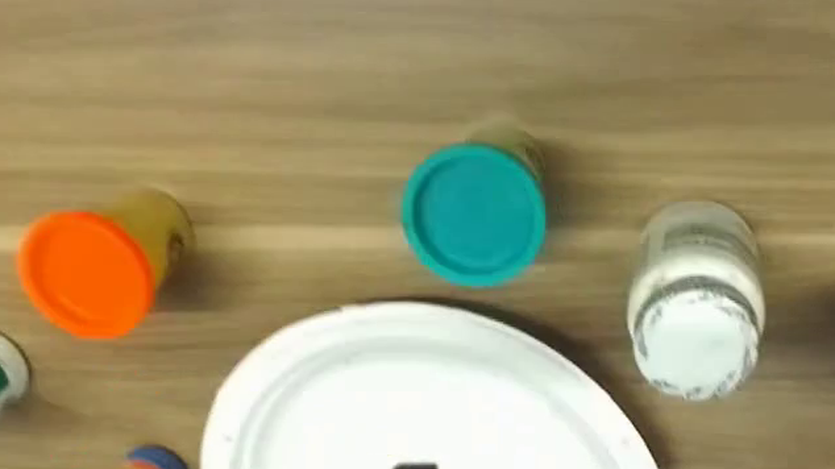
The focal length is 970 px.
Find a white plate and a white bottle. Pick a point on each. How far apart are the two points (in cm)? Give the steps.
White plate: at (387, 384), depth ≈ 43.0 cm
White bottle: at (698, 295), depth ≈ 29.9 cm
Offset across the image ≈ 11.8 cm
Depth offset = 43.0 − 29.9 = 13.1 cm
Total distance = √(offset across the image² + depth offset²) = √(11.8² + 13.1²) = 17.6 cm
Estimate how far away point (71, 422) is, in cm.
47.1
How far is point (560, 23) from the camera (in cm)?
34.7
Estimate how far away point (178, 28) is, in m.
0.371
